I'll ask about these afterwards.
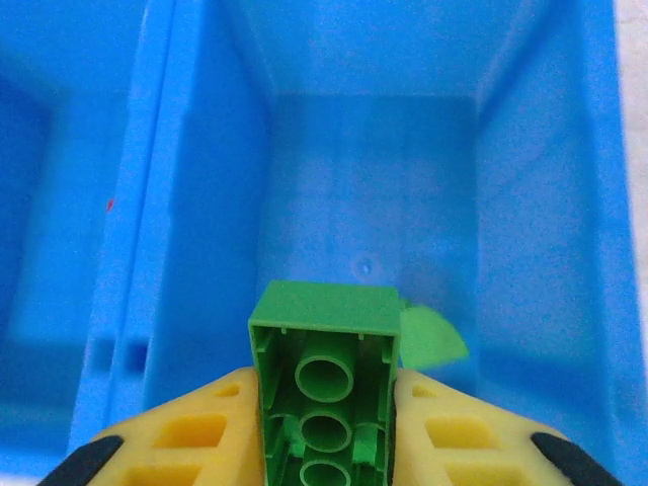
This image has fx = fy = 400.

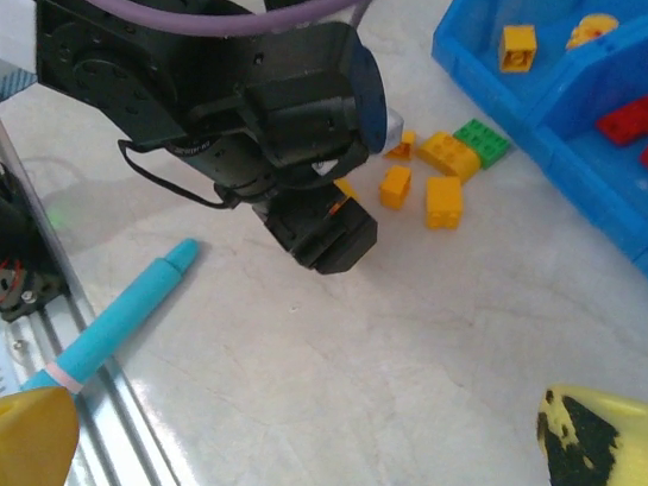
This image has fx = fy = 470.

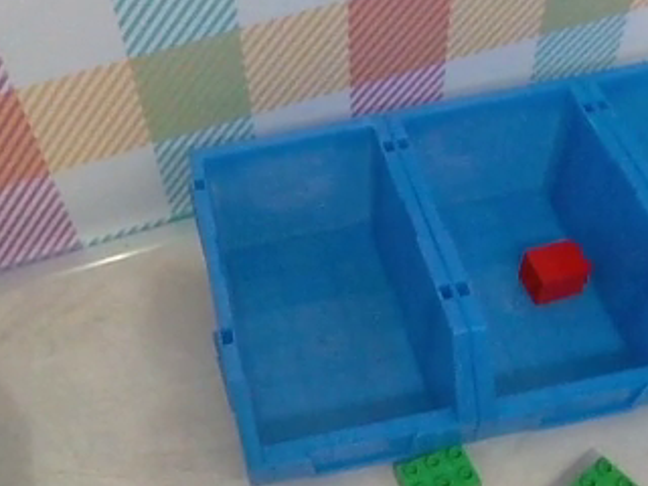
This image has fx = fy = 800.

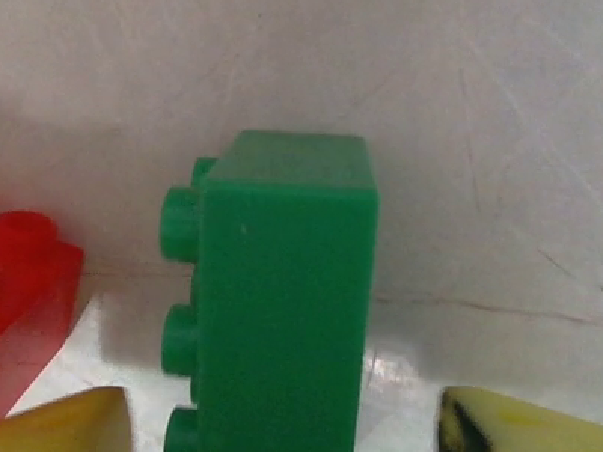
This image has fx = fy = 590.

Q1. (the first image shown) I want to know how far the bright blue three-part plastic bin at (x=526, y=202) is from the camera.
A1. Measured from the camera, the bright blue three-part plastic bin at (x=526, y=202) is 6.6 inches away.

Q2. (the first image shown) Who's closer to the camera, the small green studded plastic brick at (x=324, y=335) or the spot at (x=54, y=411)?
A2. Weighing the small green studded plastic brick at (x=324, y=335) against the spot at (x=54, y=411) for camera distance, the nearer is the small green studded plastic brick at (x=324, y=335).

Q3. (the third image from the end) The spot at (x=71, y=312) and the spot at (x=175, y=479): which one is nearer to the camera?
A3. Of the spot at (x=175, y=479) and the spot at (x=71, y=312), the one nearer the lens is the spot at (x=175, y=479).

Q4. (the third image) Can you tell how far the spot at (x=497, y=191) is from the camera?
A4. The camera sees the spot at (x=497, y=191) at a depth of 27.3 inches.

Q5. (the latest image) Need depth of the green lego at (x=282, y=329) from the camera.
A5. The estimated depth of the green lego at (x=282, y=329) from the camera is 2.6 inches.

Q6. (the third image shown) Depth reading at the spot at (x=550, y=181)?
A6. Looking through the camera, the spot at (x=550, y=181) is about 27.1 inches away.

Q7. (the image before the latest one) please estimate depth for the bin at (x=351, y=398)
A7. Looking through the camera, the bin at (x=351, y=398) is about 23.3 inches away.

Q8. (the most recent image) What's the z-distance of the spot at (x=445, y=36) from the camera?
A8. The distance between the lens and the spot at (x=445, y=36) is 3.4 inches.

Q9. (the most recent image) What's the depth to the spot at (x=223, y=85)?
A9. The scene depth at the spot at (x=223, y=85) is 3.5 inches.

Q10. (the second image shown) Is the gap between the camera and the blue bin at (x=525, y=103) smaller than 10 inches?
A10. no

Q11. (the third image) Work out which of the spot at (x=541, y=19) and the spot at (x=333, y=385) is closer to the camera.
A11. Between the spot at (x=541, y=19) and the spot at (x=333, y=385), the lens is nearest to the spot at (x=333, y=385).

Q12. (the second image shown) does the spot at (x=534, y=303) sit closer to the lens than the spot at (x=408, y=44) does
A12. yes

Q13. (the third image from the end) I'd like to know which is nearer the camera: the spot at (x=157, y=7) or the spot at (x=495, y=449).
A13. Between the spot at (x=495, y=449) and the spot at (x=157, y=7), the nearer to the camera turns out to be the spot at (x=157, y=7).

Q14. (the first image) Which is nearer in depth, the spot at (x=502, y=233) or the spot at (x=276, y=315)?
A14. The nearer to the camera, of the spot at (x=502, y=233) and the spot at (x=276, y=315), is the spot at (x=276, y=315).

